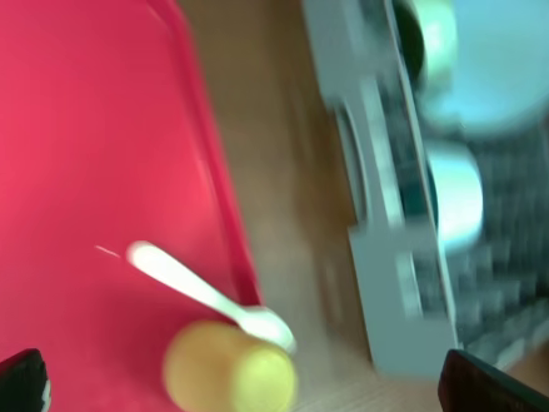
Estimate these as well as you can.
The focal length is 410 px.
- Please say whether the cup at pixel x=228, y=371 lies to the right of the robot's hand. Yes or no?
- No
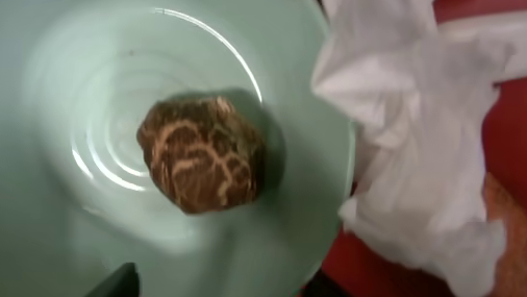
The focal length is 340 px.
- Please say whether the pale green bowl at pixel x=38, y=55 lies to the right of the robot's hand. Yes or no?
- No
